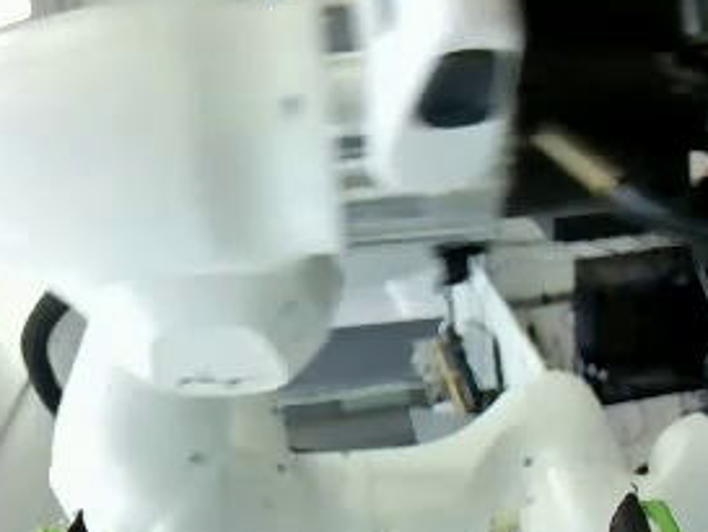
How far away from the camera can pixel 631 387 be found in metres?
2.859

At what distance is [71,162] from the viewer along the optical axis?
0.265 m

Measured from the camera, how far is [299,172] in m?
0.271

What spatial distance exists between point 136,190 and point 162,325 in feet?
0.216

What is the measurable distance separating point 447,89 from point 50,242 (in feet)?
0.417

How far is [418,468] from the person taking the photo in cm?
80.7

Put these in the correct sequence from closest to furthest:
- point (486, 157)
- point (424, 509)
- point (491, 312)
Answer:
point (486, 157), point (424, 509), point (491, 312)

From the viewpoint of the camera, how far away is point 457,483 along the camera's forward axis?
807mm

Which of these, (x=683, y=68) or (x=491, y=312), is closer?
(x=683, y=68)

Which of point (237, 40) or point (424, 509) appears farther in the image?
point (424, 509)

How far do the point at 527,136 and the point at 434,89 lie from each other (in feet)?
0.150

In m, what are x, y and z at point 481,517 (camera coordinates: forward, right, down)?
(0.815, 0.113, 0.219)

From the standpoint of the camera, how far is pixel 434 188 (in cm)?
27.4

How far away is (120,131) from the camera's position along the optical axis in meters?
0.263

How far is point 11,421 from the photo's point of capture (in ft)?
11.664

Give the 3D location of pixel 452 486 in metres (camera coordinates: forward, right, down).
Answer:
(0.805, 0.086, 0.189)

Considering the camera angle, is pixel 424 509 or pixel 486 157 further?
pixel 424 509

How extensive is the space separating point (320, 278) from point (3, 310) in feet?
11.960

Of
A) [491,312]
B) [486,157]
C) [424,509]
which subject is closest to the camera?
[486,157]

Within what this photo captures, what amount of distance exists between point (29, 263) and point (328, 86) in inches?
4.29

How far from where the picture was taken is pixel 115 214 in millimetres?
271

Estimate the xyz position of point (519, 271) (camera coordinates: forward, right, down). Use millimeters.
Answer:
(3169, 556, 17)

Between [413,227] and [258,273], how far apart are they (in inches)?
2.07
